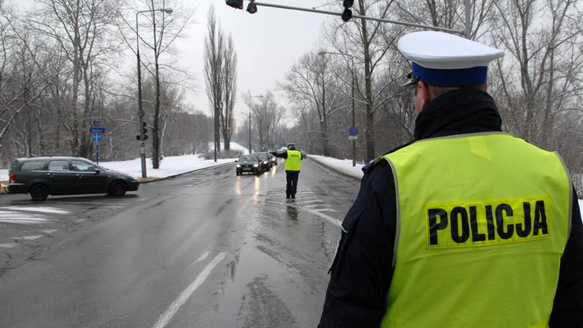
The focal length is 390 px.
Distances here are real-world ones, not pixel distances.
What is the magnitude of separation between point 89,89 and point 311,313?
39.3 meters

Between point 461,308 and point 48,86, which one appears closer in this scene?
point 461,308

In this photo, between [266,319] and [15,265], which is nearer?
[266,319]

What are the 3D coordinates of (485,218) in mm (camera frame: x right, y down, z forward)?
(631, 178, 1253)

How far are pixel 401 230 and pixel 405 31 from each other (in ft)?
79.4

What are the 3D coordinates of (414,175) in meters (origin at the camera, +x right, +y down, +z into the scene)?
(0.40, 0.04, 1.26)

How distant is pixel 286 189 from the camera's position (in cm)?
1437

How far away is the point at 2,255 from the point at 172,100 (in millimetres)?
47022

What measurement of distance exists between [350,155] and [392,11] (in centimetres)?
3448

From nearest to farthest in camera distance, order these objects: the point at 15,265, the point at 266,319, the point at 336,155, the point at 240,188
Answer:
the point at 266,319 → the point at 15,265 → the point at 240,188 → the point at 336,155

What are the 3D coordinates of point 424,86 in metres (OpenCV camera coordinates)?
(0.50, -0.29, 1.45)

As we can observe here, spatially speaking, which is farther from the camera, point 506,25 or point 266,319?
point 506,25

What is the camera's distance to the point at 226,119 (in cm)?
5797

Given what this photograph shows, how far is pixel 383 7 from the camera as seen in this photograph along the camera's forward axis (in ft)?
80.1

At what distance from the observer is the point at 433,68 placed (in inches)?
54.6

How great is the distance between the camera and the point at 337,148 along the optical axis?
61.2 m

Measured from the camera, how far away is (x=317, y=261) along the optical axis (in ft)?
21.0

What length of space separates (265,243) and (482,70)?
668 cm

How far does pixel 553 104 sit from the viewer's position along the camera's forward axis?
28984mm

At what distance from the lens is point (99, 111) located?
45188mm

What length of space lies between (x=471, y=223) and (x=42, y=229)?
10.3 metres

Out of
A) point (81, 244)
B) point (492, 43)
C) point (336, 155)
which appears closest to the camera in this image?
point (81, 244)

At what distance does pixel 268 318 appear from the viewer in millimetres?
4246
